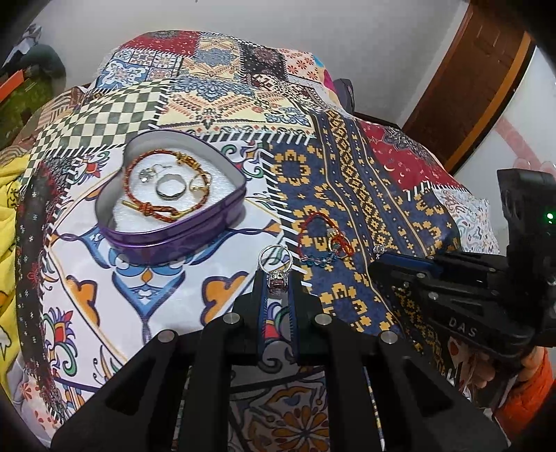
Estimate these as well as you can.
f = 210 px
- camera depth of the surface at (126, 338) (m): 0.079
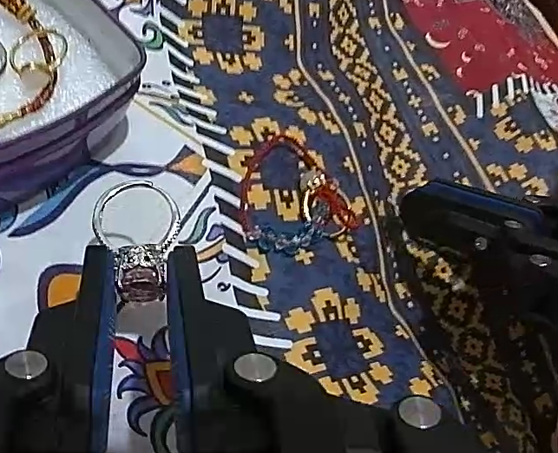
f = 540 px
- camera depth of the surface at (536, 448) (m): 0.193
